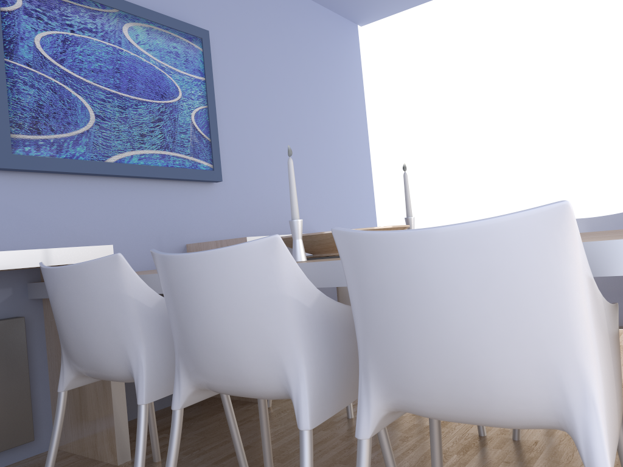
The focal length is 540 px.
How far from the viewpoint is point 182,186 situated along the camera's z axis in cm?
302

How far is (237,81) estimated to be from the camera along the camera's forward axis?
3.47 metres

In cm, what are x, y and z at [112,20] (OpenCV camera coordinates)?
(-99, -106, 267)

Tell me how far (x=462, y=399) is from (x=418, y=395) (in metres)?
0.09

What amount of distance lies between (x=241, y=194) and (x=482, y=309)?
2.65 metres

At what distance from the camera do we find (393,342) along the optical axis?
3.25 feet

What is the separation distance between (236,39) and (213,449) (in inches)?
99.1

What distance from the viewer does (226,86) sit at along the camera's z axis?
338 cm

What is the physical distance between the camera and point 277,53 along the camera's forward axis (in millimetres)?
3832

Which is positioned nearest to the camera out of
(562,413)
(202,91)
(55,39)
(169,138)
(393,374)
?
(562,413)

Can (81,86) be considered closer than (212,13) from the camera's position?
Yes

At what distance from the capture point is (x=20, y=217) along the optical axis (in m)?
2.29

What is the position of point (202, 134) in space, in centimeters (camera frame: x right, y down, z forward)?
(-62, -57, 309)

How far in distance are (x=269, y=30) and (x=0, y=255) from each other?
261 centimetres

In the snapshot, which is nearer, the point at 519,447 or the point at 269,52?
the point at 519,447

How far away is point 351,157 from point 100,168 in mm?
2406

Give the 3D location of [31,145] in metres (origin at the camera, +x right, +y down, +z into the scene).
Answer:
(-1.19, -0.38, 2.29)

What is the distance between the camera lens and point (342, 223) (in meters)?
4.31

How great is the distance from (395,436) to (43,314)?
1567 mm

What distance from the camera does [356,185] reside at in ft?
14.9

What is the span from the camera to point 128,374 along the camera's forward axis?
61.5 inches

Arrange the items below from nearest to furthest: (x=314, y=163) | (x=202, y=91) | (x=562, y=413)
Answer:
(x=562, y=413), (x=202, y=91), (x=314, y=163)

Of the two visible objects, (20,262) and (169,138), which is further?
(169,138)
